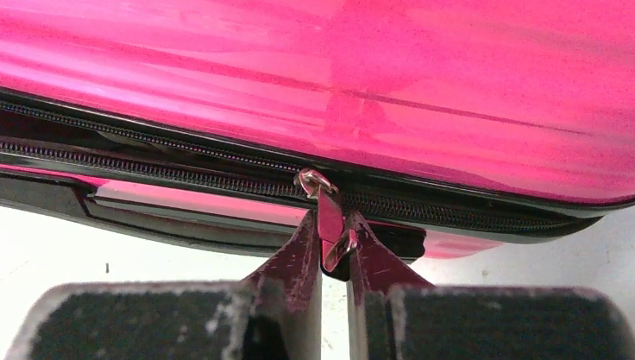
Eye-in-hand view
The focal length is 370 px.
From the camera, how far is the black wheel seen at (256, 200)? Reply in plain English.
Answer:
I can't tell, because I don't see any black wheel.
how far the surface at (323, 123) from the surface at (83, 138)
Reply in plain English.
Answer:
Close to 9.1 cm.
